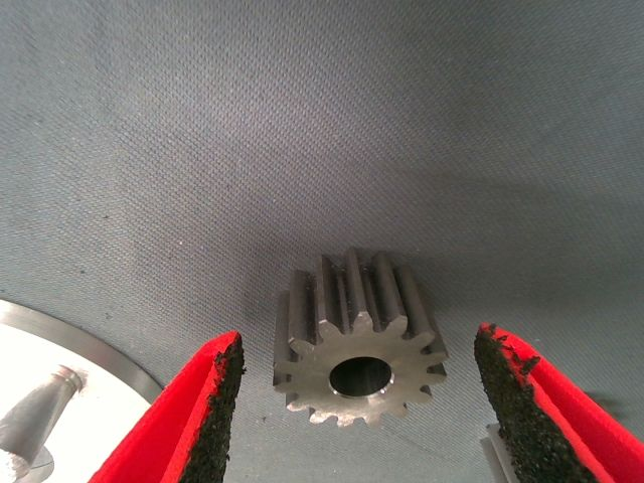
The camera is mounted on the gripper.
Of point [515, 216] and point [384, 58], which is a longer way from the camera? Answer in a sentence.
=> Point [515, 216] is more distant.
How far does the camera sit from the gear @ [357, 352] (cm)? Answer in a sentence.
=> The depth is 8.3 cm.
Please verify whether the lens is less than 20 cm from point [514, 299]. Write 1 for yes and 0 for no.
=> 1
Does point [301, 165] lie beyond 20 cm of the camera? Write 1 for yes and 0 for no.
=> 0
Range to point [577, 59] (cm)? Tell me briefly.
=> Somewhere near 8.4 cm.
